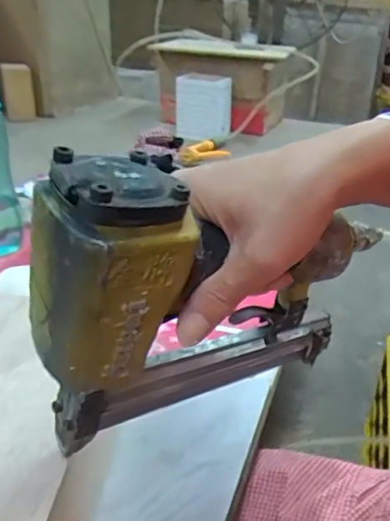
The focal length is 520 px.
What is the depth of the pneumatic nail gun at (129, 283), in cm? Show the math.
Opposite edges: (30, 238), (382, 238)
Physical span ~ 20.1 cm
Apparent span = 382 - 30 = 352 px
Distance from the camera = focal length * physical span / apparent span = 520 * 20.1 / 352 = 29.7 cm
